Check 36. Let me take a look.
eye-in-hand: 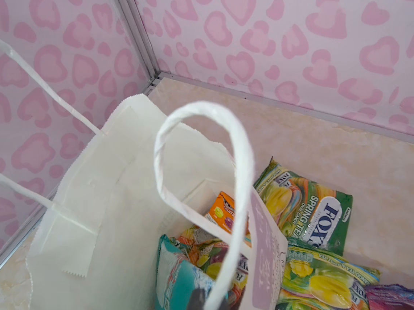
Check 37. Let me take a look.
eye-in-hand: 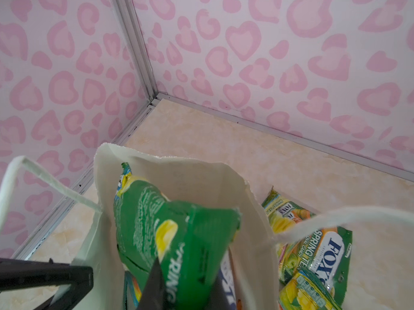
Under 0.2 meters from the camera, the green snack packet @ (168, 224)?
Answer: Yes.
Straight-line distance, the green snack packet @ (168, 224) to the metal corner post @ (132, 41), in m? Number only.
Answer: 0.577
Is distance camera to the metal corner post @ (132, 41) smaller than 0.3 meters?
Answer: No.
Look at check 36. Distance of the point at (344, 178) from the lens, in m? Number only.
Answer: 0.435
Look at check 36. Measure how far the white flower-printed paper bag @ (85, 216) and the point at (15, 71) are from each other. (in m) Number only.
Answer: 0.412
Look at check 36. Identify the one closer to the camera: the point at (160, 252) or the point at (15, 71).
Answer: point at (160, 252)
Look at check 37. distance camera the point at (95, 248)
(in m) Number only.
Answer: 0.145
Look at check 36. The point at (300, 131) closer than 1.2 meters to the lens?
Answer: Yes.
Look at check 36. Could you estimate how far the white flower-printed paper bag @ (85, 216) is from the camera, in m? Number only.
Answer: 0.226
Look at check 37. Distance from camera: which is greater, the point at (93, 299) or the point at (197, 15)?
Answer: point at (197, 15)
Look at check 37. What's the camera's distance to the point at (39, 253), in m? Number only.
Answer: 0.390
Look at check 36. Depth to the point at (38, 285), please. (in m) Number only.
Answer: 0.179
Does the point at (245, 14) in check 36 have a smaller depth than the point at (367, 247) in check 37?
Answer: No.
